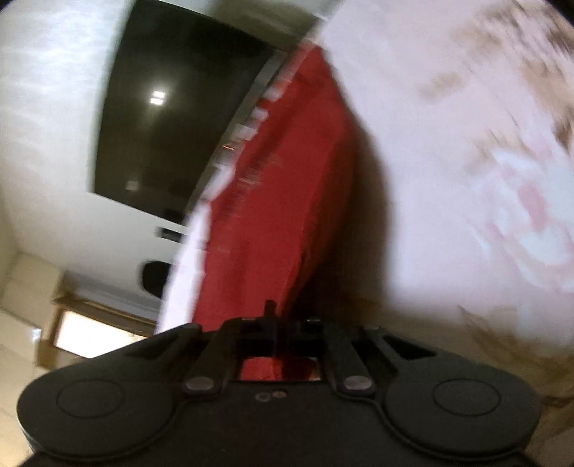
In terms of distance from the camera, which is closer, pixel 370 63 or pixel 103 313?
pixel 370 63

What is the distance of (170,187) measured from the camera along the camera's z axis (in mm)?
1332

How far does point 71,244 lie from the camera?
200.4 centimetres

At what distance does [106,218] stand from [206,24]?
170.2cm

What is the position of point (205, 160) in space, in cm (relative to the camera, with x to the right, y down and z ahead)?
(-36.4, -40.7, 122.1)

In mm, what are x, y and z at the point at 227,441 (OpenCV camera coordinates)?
(-10, 37, 39)

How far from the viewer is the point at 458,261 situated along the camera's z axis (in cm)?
9.7

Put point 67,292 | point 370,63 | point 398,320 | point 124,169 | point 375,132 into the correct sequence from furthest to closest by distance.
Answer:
1. point 67,292
2. point 124,169
3. point 370,63
4. point 375,132
5. point 398,320

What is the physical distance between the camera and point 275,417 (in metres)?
0.046

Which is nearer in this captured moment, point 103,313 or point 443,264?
point 443,264

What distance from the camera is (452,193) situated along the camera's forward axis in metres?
0.108

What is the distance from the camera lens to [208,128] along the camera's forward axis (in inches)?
42.91

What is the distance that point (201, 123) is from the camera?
107.2 cm

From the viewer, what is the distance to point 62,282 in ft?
7.521

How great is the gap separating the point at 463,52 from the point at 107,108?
133.8 centimetres

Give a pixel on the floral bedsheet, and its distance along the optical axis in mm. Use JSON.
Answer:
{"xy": [466, 179], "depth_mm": 102}

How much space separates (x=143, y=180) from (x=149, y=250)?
1008 millimetres

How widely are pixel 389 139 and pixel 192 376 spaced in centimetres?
17.8
